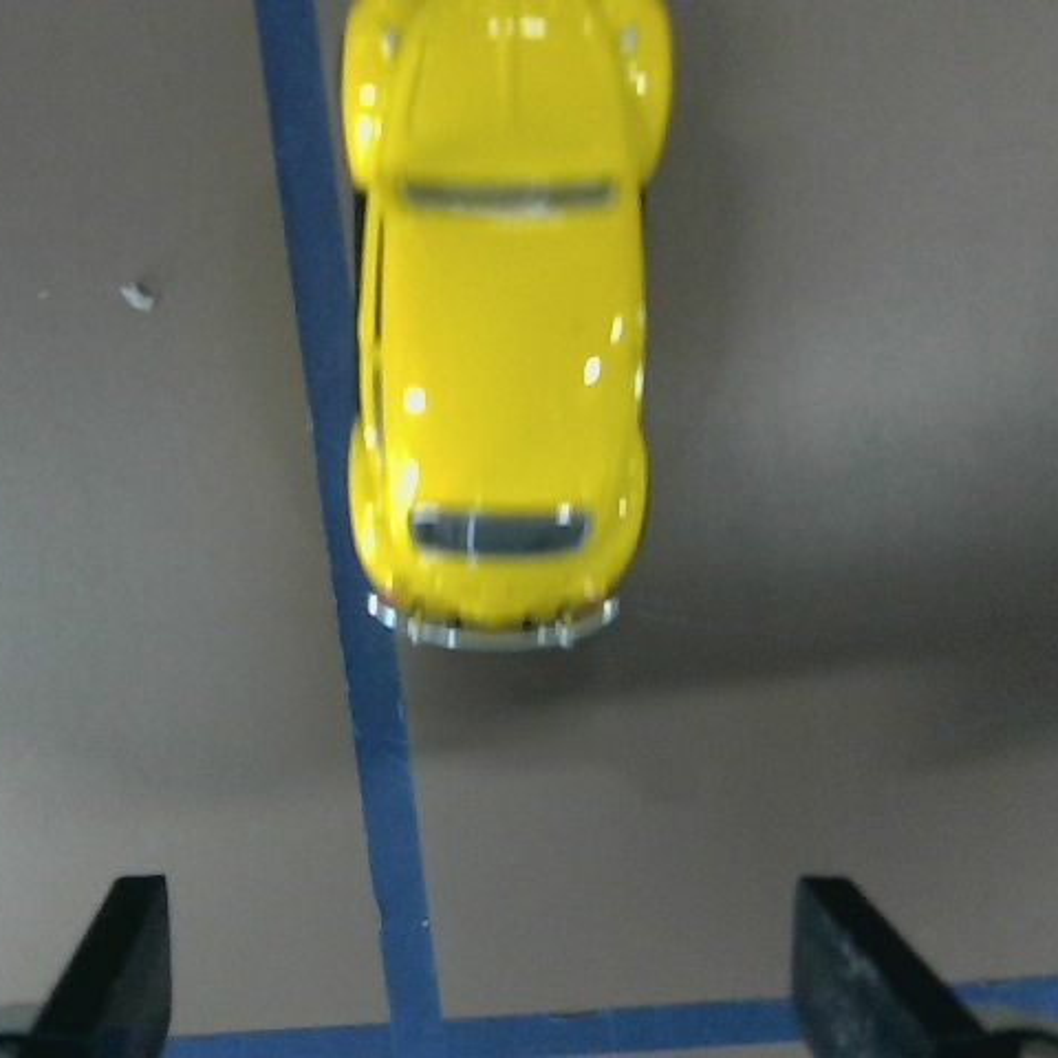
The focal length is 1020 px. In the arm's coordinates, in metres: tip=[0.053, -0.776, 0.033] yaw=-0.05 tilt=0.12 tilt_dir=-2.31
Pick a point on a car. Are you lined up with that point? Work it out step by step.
Car: pixel (505, 122)
Spot straight below the gripper: (475, 811)
Gap right in the image ≈ 0.004 m
Gap up in the image ≈ 0.114 m
Image right, in the arm's axes = (cos(yaw), sin(yaw)) = (cos(-0.05), sin(-0.05)) = (0.999, -0.050)
Image up, in the arm's axes = (-sin(yaw), cos(yaw)) = (0.050, 0.999)
Move = gap right · image right + gap up · image up = 0.004 · (0.999, -0.050) + 0.114 · (0.050, 0.999) = (0.010, 0.114) m
Target = tip + move = (0.053, -0.776) + (0.010, 0.114) = (0.063, -0.662) m
Length of the move = √(0.010² + 0.114²) = 0.114 m
Lined up (within 0.02 m)? 0.114 ≥ 0.02, so no
